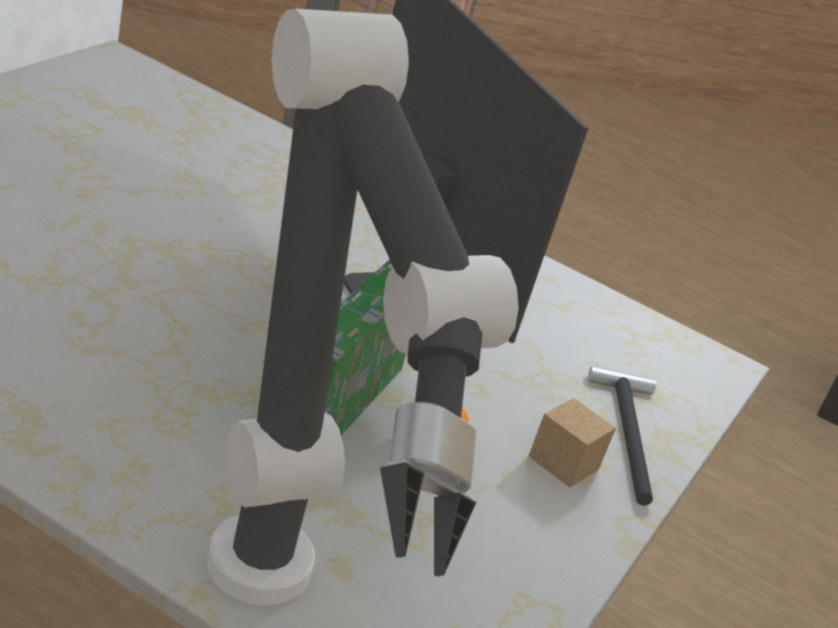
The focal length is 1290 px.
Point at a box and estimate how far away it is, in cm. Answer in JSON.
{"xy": [571, 442], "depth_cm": 185.6}
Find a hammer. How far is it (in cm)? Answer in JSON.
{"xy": [629, 423], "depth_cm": 201.4}
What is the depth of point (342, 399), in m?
1.78
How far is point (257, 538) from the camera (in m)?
1.52
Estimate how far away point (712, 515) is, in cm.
312.5
